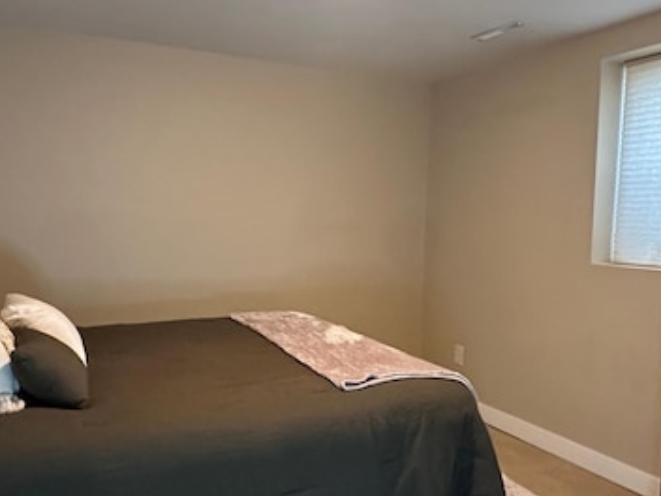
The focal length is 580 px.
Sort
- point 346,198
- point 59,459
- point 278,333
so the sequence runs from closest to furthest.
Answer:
point 59,459 < point 278,333 < point 346,198

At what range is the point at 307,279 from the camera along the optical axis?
417 centimetres

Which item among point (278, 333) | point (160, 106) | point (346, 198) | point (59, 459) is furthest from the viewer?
point (346, 198)

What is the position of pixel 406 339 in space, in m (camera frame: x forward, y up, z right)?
(4.56, -0.72, 0.59)

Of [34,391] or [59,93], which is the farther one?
[59,93]

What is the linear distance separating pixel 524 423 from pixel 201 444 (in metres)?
2.57

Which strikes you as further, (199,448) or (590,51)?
(590,51)

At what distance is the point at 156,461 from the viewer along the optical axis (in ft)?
5.24

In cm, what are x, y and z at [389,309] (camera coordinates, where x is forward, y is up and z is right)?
(448, -48, 45)

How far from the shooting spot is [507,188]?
3774 mm

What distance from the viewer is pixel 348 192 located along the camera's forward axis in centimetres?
428

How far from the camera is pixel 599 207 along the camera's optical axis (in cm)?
322

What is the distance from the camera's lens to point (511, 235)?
3.75 meters

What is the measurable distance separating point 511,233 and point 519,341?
0.68m

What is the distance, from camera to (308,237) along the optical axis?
4.15m

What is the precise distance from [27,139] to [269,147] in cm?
150

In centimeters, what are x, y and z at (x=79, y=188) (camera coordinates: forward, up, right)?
(345, 35, -152)

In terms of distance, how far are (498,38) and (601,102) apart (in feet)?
2.17

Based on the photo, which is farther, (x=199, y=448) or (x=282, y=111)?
(x=282, y=111)

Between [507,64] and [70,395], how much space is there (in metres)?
3.22

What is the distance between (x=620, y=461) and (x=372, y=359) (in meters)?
1.60

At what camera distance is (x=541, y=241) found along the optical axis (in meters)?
3.54

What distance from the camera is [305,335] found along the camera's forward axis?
2920 millimetres
